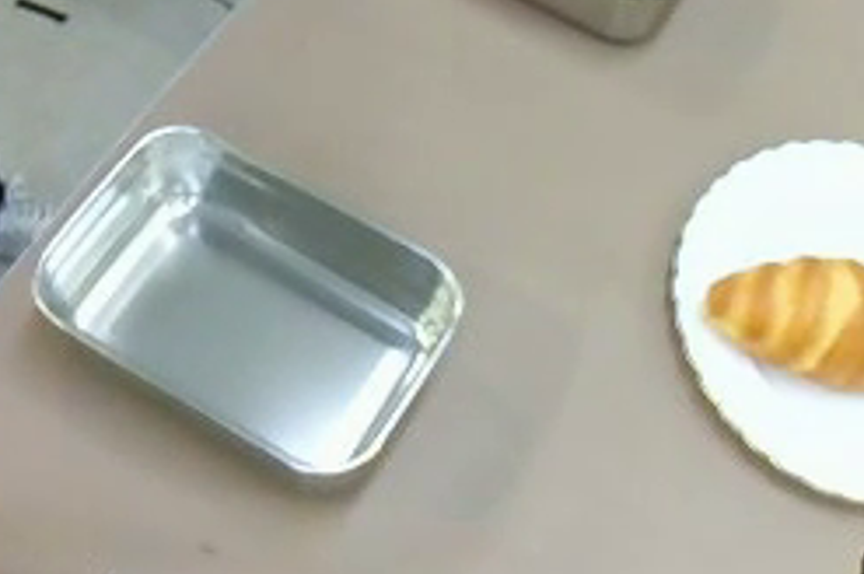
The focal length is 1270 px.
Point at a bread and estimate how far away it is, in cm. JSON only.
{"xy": [820, 316], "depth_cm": 62.5}
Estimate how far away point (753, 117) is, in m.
0.739
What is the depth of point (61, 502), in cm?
58.2
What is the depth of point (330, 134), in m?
0.702
